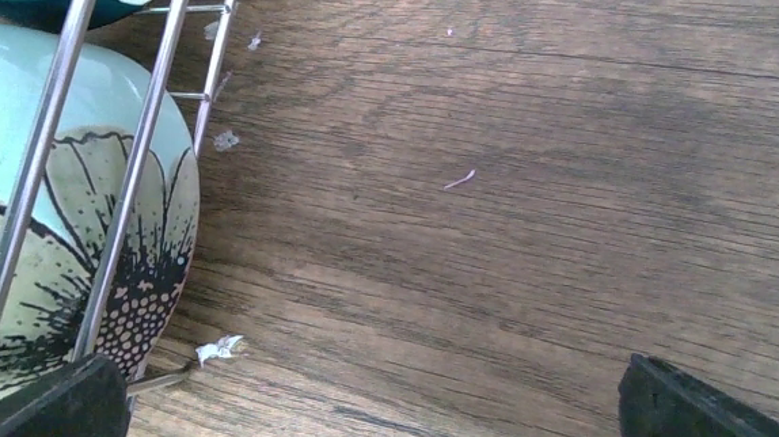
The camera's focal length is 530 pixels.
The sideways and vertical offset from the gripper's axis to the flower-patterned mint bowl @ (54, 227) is 6.7 cm to the left and 1.9 cm up.
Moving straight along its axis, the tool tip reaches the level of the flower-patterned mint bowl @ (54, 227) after 2.5 cm.
